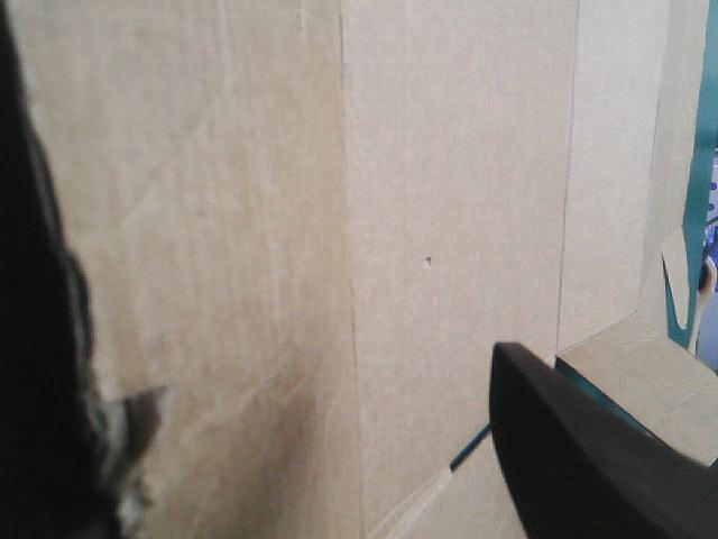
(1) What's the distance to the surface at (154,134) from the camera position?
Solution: Its depth is about 9.4 cm.
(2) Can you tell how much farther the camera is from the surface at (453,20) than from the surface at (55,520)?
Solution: My estimate is 10.4 cm.
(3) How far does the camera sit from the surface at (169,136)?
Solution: Around 9.7 cm.
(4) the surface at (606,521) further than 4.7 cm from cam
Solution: yes
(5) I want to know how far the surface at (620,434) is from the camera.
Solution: I'd estimate 8.0 cm.
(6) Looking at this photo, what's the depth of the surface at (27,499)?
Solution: About 6.8 cm.
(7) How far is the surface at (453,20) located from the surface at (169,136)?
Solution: Roughly 10.6 cm.
